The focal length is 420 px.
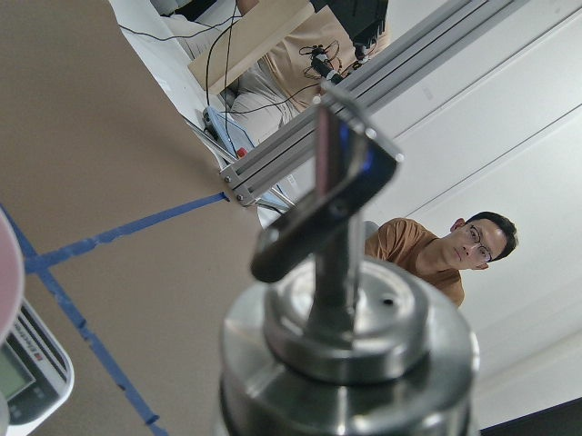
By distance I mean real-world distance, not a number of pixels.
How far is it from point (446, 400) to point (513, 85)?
8.480 ft

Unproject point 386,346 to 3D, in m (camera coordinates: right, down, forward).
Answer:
(0.029, 0.040, 0.130)

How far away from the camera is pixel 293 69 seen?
1634 millimetres

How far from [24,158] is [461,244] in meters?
1.446

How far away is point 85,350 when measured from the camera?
0.876 ft

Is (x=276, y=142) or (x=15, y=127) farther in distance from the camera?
(x=276, y=142)

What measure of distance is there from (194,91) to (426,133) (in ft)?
5.316

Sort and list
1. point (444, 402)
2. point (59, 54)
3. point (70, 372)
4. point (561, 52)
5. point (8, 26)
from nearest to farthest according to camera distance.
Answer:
point (444, 402)
point (70, 372)
point (8, 26)
point (59, 54)
point (561, 52)

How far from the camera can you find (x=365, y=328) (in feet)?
0.443

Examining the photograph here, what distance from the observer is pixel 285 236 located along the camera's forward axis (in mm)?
131

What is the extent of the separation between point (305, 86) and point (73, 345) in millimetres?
1516

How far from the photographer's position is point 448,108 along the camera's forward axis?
2371 millimetres

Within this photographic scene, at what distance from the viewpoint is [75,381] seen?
9.80 inches

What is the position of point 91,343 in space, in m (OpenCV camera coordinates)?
(-0.130, 0.083, 0.273)

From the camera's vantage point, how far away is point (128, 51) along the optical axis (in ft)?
2.087

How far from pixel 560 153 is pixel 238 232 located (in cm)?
235.4

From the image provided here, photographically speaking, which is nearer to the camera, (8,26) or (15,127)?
(15,127)

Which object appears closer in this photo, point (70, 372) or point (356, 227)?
point (356, 227)

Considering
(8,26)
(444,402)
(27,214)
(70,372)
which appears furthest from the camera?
(8,26)

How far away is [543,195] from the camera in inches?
92.71

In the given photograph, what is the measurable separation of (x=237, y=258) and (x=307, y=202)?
1.339ft

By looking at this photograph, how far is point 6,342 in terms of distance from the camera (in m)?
0.206

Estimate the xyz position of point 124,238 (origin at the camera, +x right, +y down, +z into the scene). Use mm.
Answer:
(-146, 19, 365)
